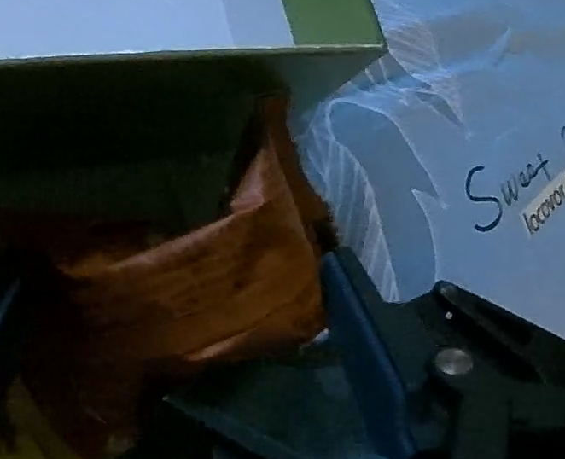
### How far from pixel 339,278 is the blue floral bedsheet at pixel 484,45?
21.9cm

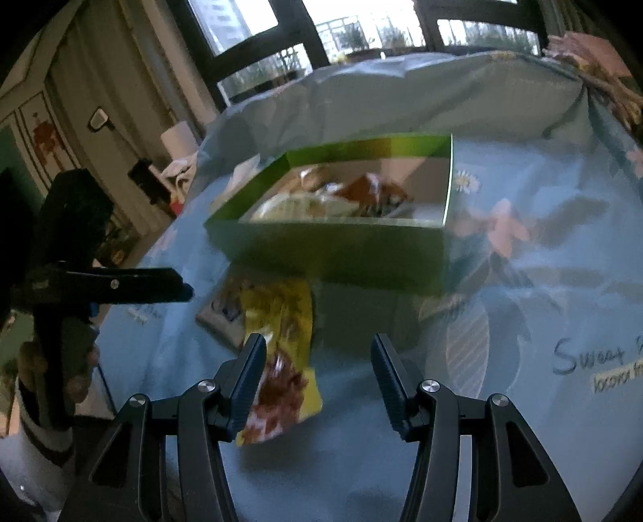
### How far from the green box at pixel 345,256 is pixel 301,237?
4.1cm

